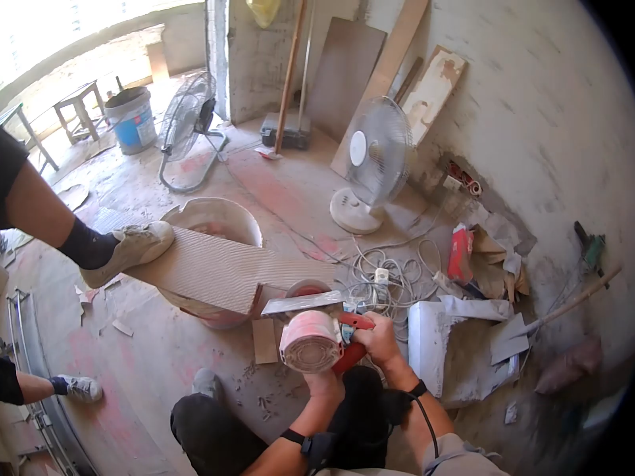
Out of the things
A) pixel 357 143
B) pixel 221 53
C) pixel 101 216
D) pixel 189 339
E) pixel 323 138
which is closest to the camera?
pixel 101 216

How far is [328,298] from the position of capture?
17.54 inches

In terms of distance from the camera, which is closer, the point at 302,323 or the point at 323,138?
the point at 302,323

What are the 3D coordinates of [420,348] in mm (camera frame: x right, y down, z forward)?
(369, 383, 740)

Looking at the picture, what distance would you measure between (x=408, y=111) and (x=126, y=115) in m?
1.405

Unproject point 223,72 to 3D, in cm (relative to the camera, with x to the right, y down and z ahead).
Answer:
(-49.9, -93.8, 107.4)

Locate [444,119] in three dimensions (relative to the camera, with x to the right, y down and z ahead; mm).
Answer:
(611, -539, 940)

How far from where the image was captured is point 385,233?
1112mm

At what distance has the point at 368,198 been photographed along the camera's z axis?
1.029 metres

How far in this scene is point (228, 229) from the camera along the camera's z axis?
0.715 meters

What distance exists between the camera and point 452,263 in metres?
1.053

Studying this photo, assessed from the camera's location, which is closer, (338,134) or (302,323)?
(302,323)

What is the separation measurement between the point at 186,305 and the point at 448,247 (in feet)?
3.784

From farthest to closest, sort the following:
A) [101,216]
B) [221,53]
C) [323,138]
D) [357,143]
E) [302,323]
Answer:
1. [323,138]
2. [221,53]
3. [357,143]
4. [101,216]
5. [302,323]

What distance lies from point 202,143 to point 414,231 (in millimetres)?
1243

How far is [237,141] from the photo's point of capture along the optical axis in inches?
49.68

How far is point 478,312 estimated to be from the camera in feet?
2.714

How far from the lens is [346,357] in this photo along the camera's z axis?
17.08 inches

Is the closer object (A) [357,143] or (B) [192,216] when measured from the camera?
(B) [192,216]

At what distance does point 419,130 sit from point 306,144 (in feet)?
1.986

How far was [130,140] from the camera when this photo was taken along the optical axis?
1.004 m

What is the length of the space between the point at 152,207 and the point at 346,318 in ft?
3.250

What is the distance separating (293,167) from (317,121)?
0.398 metres
